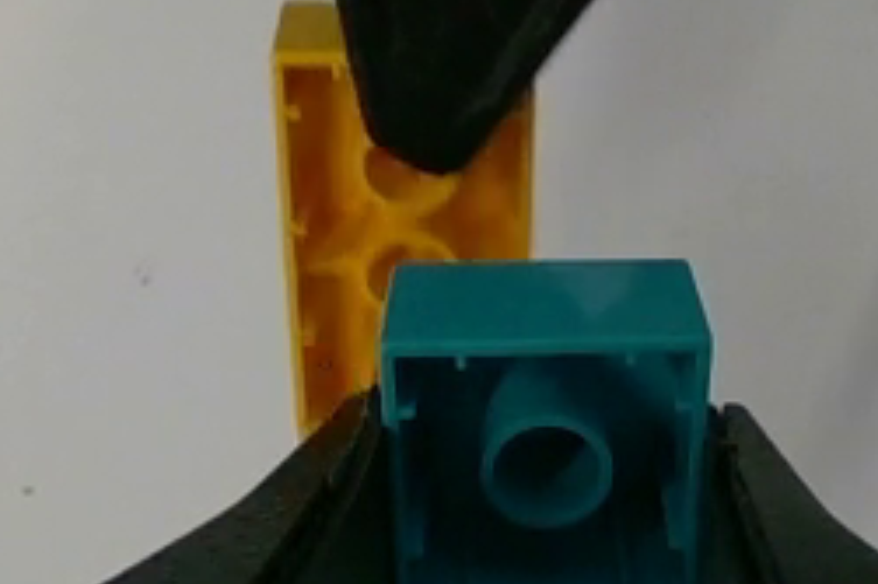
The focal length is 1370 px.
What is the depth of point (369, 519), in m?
0.123
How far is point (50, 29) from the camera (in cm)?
54.2
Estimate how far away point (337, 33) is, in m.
0.174
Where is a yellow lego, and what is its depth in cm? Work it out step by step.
Pixel: (369, 215)
Opposite edges: (285, 216), (529, 216)
Size in the image = 529 − 285 = 244 px
True size ≈ 3.3 cm
Distance = focal length × true size / size in the image = 1370 × 3.3 / 244 = 18.5 cm
